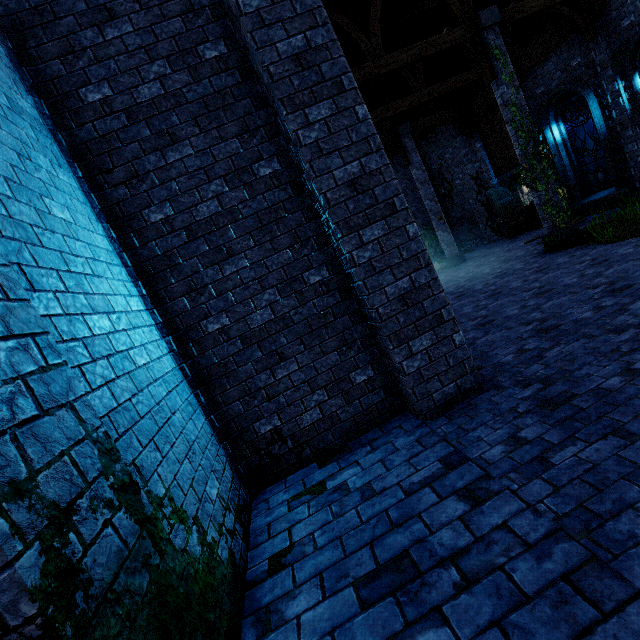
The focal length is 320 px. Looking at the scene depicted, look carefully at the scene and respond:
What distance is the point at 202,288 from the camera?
4172mm

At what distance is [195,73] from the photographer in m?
4.03

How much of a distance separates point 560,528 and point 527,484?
1.37 feet

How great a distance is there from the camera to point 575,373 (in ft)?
12.4

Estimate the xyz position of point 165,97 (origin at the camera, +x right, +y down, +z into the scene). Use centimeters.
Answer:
(-193, -277, 399)

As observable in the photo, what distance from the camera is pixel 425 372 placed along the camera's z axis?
165 inches

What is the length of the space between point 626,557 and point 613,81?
14004 mm

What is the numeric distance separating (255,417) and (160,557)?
8.89 ft

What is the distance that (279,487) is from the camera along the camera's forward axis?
14.2 ft

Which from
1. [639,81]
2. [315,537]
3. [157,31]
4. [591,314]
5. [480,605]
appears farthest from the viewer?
[639,81]

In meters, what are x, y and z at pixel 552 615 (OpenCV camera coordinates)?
(1.33, 1.69, 1.83)

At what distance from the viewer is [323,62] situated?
12.4 feet

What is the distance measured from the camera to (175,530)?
2.39 meters

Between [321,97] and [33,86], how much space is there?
11.0ft

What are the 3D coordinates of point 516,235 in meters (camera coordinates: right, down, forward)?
(9.72, -4.18, 15.83)

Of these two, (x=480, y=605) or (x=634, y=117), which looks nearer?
(x=480, y=605)

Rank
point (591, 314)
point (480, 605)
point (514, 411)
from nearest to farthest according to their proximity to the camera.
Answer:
point (480, 605)
point (514, 411)
point (591, 314)

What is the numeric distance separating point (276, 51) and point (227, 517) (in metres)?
5.19

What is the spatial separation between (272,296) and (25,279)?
2.55 meters

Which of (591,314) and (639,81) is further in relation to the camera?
(639,81)

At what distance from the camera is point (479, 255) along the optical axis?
1554cm

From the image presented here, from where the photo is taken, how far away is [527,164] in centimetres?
969

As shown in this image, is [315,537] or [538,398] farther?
[538,398]
